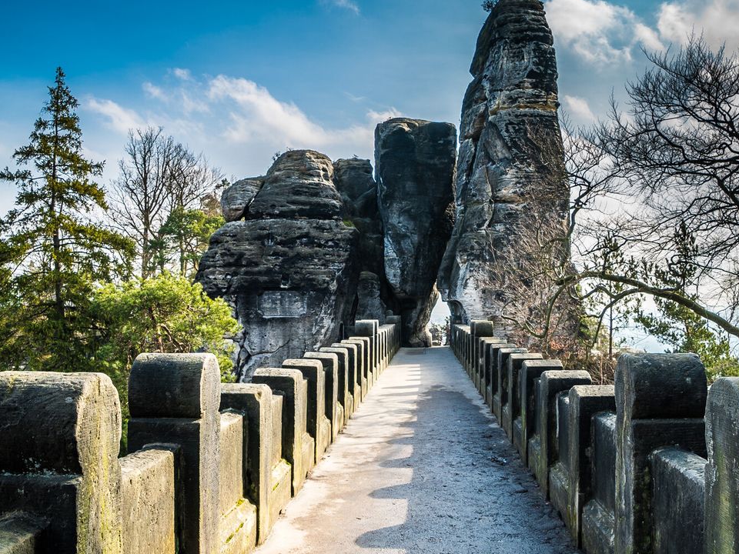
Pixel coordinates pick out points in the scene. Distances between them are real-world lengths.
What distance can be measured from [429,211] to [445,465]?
27.1 meters

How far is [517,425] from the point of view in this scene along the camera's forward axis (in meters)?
6.78

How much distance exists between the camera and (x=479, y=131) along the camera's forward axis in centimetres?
2876

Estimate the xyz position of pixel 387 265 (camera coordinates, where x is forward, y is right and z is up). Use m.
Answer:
(32.76, 0.99, 0.66)

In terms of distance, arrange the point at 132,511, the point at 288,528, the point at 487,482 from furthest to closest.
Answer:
the point at 487,482 > the point at 288,528 > the point at 132,511

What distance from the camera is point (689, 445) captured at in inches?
116

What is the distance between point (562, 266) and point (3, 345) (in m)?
15.9

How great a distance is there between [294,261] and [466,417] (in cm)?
1681

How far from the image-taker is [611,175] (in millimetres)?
11437

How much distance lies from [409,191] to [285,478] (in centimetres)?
2826

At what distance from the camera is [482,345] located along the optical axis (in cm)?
1177

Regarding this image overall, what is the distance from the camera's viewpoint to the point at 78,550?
197 centimetres

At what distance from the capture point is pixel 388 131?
33.1 meters

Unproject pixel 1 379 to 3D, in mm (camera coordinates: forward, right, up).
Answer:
(2062, -1233, -343)

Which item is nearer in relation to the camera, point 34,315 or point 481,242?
point 34,315

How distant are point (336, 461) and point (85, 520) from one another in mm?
4835

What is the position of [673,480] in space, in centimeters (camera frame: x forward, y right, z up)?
(268, 135, -90)

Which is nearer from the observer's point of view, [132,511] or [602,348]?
[132,511]

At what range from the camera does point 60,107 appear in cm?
2063

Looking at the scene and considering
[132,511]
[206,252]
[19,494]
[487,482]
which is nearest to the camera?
[19,494]

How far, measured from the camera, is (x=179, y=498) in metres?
3.09

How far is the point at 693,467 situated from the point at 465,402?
8072 mm

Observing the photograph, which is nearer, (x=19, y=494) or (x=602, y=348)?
(x=19, y=494)
